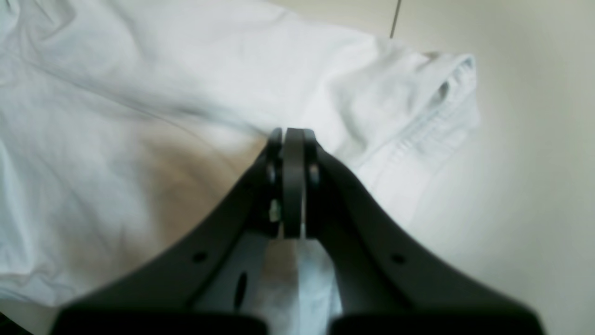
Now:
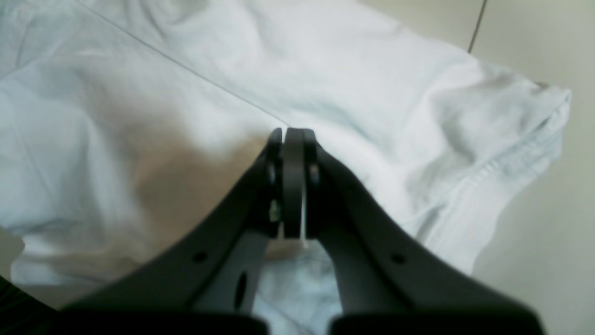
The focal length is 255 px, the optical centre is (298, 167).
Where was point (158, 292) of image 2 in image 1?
on the gripper
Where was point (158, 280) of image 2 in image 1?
on the gripper
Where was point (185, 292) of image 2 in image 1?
on the gripper
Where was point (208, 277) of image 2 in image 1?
on the gripper
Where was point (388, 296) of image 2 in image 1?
on the gripper
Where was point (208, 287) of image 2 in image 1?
on the gripper
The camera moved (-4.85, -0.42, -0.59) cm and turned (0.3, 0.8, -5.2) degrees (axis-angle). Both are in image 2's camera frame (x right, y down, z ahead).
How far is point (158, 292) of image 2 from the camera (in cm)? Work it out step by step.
Same point in image 1: it moves with the camera, so can't triangulate
Depth ≈ 4.8 cm
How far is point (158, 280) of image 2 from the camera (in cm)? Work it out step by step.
Same point in image 1: it moves with the camera, so can't triangulate
Depth ≈ 5.1 cm
